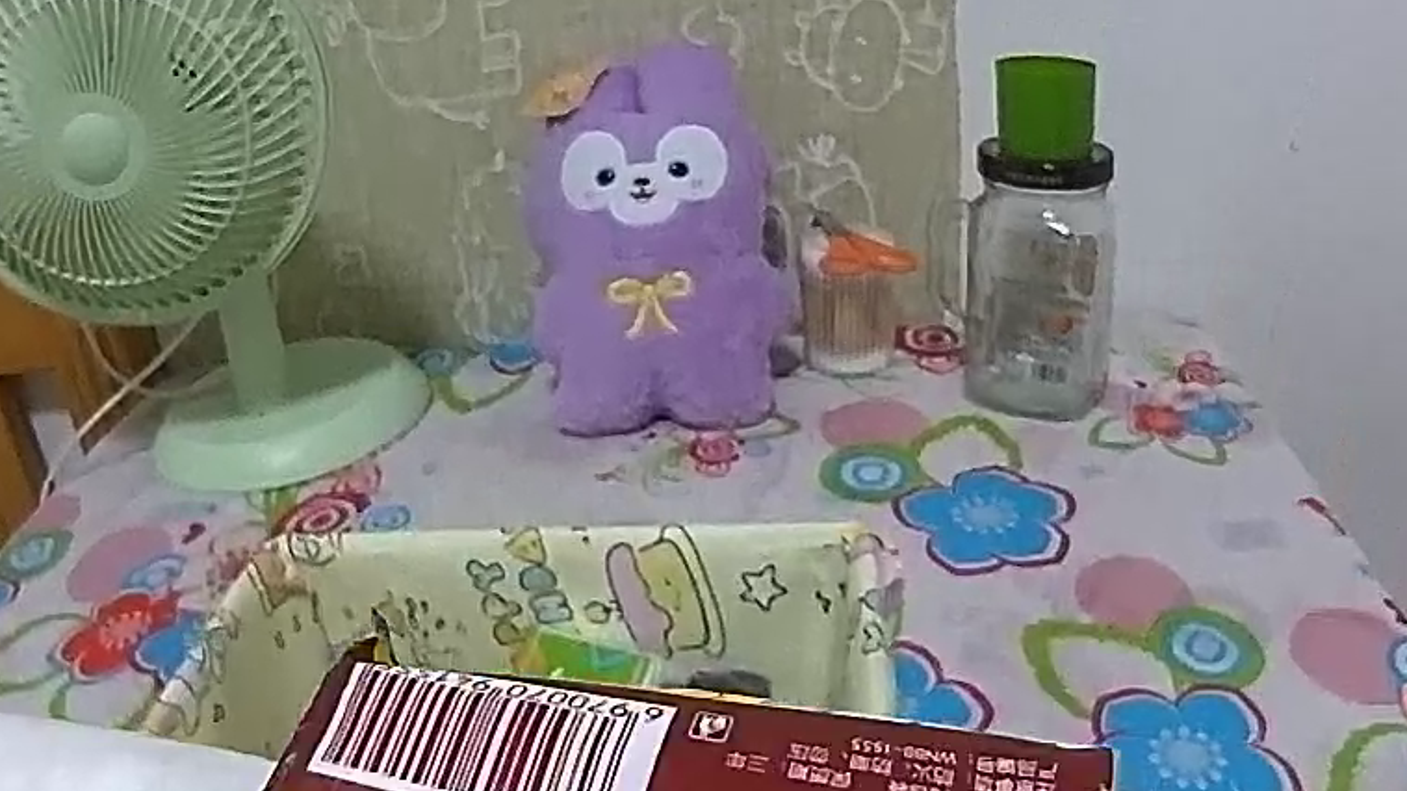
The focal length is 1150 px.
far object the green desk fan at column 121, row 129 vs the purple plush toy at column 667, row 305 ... The purple plush toy
